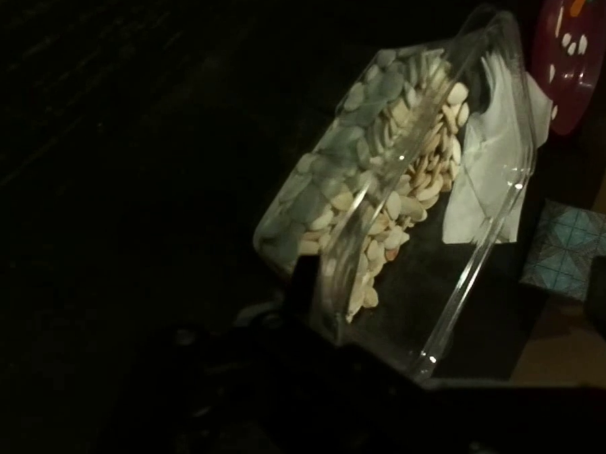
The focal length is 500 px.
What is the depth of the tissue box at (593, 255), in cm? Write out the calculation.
Real size ≈ 9.8 cm
Edge pixels: (583, 299), (603, 214)
Size in pixels = √((603 − 583)² + (299 − 214)²) = 87 px
Distance = focal length × real size / size in pixels = 500 × 9.8 / 87 = 56.3 cm
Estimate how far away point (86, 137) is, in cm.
16.0
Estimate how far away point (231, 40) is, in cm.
19.4
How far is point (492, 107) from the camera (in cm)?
36.9
